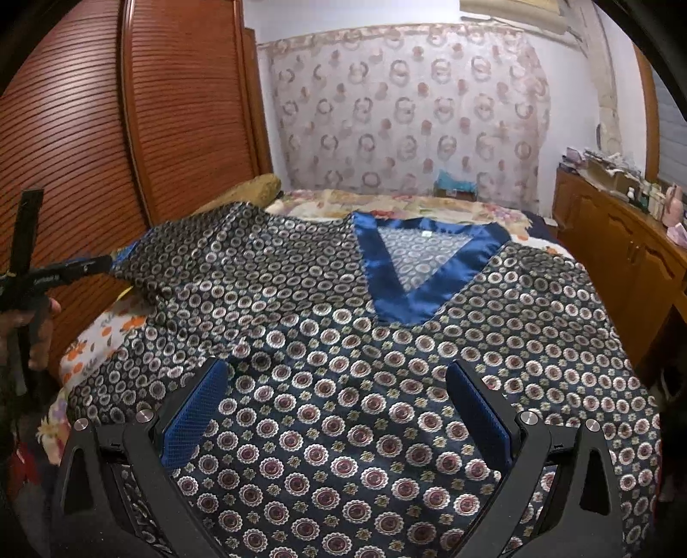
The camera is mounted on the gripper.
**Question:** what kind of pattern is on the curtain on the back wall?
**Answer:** it has rows of ring-like circles with smaller spots on a pale background.

**Question:** Where along the depth axis is the shiny blue V-collar at column 412, row 296, counting from the camera, in cm? Leave out the unit.
**Answer:** 25.6

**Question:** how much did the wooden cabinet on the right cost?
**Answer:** can't tell from the photo

**Question:** Does pixel column 412, row 171 appear deeper in the image than the dark blue shirt at column 344, row 356?
**Answer:** yep

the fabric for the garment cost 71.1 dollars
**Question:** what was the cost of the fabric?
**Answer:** the fabric cost 71.1 dollars.

**Question:** I'm checking: the patterned curtain at column 408, row 116 further than 71 cm from the camera?
**Answer:** yep

**Question:** How far is pixel column 144, row 369 from where the picture was taken, in cm? Leave out the unit.
**Answer:** 20.6

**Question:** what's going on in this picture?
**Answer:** a dark patterned garment with a blue v-shaped collar is spread out on a bed in a bedroom, with gripper jaws in the foreground and a hand holding another device at the left.

